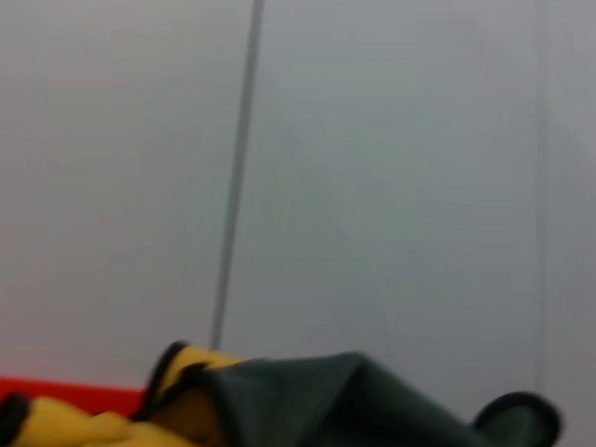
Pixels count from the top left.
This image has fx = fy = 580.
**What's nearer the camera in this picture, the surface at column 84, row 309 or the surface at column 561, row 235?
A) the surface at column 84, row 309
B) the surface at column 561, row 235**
A) the surface at column 84, row 309

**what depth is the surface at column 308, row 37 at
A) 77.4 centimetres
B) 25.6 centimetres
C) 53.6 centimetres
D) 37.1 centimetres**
C) 53.6 centimetres

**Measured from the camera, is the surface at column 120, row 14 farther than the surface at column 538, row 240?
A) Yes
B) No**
B) No

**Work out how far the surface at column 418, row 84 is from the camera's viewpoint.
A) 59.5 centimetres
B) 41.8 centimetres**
A) 59.5 centimetres

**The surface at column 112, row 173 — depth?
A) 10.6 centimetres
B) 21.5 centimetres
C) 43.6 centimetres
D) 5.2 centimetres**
C) 43.6 centimetres

